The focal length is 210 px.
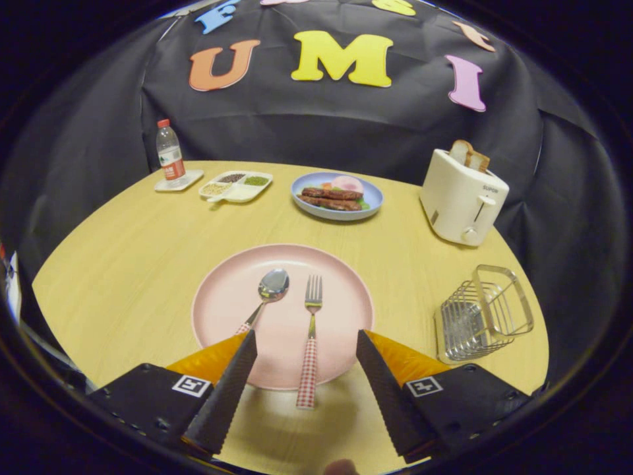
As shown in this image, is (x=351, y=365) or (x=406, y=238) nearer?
(x=351, y=365)

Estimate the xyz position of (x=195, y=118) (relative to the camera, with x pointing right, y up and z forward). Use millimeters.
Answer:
(-483, 558, 618)

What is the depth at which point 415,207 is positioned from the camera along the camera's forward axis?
484 millimetres

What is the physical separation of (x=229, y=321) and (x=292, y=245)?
0.456 feet

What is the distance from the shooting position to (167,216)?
0.365 m

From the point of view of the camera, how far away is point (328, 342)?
200mm

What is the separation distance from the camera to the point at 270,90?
55.3cm

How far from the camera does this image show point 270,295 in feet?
0.778

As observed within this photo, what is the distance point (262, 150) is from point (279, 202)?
0.416 meters

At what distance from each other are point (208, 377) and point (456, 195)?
0.425 m

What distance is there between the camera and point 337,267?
0.268 m

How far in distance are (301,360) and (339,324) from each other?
64 mm

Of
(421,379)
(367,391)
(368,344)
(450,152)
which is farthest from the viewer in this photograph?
(450,152)

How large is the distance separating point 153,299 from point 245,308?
139 millimetres

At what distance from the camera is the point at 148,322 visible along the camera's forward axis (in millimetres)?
183

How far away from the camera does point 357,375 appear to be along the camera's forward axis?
0.173 meters

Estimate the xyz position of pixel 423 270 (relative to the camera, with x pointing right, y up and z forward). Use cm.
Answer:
(17.4, -6.1, 31.0)

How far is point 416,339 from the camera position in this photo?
0.210 m

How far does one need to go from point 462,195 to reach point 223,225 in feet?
1.423

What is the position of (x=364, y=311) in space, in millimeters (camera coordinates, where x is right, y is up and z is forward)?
(54, -94, 219)

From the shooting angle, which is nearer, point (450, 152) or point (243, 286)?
point (243, 286)

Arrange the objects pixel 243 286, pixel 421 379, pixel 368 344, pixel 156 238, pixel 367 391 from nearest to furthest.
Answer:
pixel 421 379 < pixel 368 344 < pixel 367 391 < pixel 243 286 < pixel 156 238

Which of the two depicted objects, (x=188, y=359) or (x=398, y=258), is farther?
(x=398, y=258)
